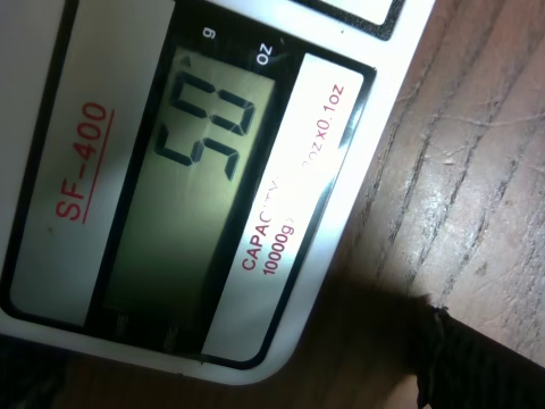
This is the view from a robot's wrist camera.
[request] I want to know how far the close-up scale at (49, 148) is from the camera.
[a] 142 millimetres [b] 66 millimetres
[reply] [b] 66 millimetres
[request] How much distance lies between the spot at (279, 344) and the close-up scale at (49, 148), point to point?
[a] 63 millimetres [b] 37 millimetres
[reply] [a] 63 millimetres
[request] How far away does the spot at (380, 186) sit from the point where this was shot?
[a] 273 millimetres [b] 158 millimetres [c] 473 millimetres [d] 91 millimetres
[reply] [d] 91 millimetres
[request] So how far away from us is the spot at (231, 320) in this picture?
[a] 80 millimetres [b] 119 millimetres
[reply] [a] 80 millimetres
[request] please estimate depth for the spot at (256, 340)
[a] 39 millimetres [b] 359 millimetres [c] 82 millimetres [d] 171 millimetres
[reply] [c] 82 millimetres
